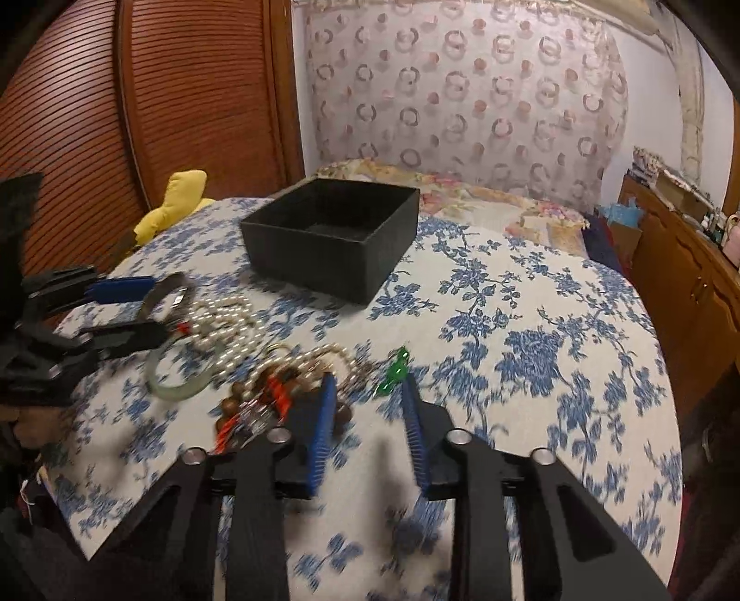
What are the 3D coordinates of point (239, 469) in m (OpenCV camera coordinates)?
(-0.033, 0.041, 0.060)

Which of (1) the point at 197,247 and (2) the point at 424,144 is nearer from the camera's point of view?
(1) the point at 197,247

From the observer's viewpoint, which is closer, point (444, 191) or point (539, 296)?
point (539, 296)

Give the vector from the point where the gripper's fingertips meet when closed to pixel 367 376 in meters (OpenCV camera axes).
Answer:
(-0.002, 0.004, 0.048)

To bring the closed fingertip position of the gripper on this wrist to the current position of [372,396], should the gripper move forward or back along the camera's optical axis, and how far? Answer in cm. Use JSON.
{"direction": "forward", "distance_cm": 3.7}

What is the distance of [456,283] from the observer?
0.244 metres

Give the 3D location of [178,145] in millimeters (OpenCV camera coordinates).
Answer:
(-643, -565, 681)

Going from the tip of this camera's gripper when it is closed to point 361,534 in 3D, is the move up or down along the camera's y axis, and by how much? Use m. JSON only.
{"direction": "down", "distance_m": 0.071}

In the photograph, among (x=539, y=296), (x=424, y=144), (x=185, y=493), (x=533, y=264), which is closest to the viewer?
(x=185, y=493)

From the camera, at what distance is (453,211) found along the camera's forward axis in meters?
0.991

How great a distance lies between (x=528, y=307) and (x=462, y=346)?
83mm

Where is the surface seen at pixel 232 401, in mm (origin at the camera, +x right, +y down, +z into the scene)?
(-82, 54, 152)

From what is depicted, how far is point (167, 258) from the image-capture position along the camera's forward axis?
1.024 ft

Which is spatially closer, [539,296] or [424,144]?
[539,296]

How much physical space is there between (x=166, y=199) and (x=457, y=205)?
989mm

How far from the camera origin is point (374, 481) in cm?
12.8

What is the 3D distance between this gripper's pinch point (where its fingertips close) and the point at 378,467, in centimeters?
4.5

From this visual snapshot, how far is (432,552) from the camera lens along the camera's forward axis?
9.7cm

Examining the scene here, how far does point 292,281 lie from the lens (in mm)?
244

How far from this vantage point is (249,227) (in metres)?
0.223

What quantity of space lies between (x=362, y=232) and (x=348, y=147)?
80.85 inches

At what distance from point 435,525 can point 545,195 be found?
7.048ft

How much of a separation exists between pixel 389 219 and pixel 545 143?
195.4 cm

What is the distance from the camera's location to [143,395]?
0.160 metres

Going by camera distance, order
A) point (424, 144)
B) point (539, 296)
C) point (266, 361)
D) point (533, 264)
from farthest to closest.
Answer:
point (424, 144) > point (533, 264) > point (539, 296) > point (266, 361)

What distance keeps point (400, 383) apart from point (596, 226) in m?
1.326

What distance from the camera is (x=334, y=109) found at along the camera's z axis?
69.94 inches
